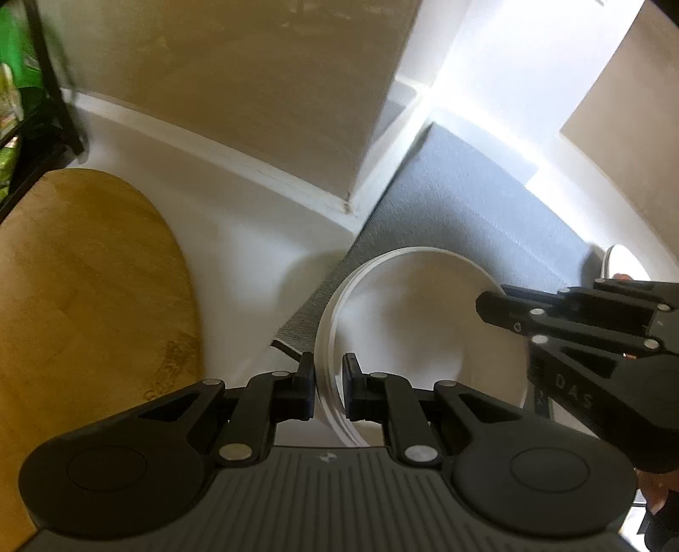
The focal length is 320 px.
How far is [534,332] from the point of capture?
127 millimetres

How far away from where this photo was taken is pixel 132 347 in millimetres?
163

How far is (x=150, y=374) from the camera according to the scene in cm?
16.0

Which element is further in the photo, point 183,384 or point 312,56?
point 183,384

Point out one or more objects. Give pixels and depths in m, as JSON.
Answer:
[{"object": "white tabletop", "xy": [238, 255], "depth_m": 0.220}, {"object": "wooden board", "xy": [85, 297], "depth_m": 0.167}, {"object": "white bowl", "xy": [416, 323], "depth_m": 0.186}]

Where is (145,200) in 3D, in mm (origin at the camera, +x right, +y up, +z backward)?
(-143, 64, -207)

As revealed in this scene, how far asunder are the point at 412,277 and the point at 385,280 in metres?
0.017

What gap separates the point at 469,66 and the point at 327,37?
23.6 cm

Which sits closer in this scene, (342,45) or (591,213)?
(342,45)

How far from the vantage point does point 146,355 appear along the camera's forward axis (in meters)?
0.164

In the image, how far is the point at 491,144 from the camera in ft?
0.985

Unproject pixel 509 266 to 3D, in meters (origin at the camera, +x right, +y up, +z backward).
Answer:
(0.166, 0.016, -0.259)

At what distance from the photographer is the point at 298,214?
19.5 centimetres

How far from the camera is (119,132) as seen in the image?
8.02 inches

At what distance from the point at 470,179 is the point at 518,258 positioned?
0.304 ft

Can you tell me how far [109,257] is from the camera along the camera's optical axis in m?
0.182

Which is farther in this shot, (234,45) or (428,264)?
(428,264)

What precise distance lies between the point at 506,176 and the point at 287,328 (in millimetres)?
297
